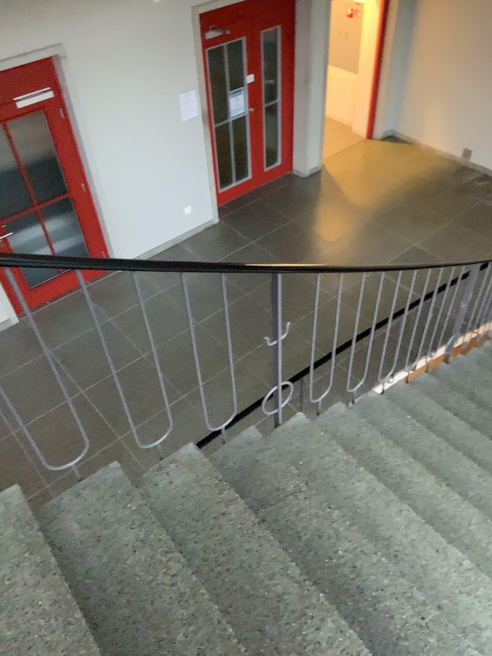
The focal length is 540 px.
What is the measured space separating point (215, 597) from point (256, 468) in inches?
23.0

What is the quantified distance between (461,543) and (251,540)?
0.93 m

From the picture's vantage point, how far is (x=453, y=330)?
3.48 m

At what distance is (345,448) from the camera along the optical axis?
8.34 feet

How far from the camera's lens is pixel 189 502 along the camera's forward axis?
190 cm

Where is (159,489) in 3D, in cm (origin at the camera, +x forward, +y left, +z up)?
(191, 30, -59)

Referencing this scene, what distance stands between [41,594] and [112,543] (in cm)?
28

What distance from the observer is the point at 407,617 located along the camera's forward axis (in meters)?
1.77

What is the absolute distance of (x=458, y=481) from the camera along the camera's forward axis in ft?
8.22

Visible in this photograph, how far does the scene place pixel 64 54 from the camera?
15.4 ft

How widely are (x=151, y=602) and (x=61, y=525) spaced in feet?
1.27

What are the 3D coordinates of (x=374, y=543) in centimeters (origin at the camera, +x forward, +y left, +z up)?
(203, -49, -83)

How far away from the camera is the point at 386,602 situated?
1808mm

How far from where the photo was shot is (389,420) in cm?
290

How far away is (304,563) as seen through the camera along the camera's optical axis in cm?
189

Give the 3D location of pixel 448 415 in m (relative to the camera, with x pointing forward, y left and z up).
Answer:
(3.06, -1.15, -0.53)
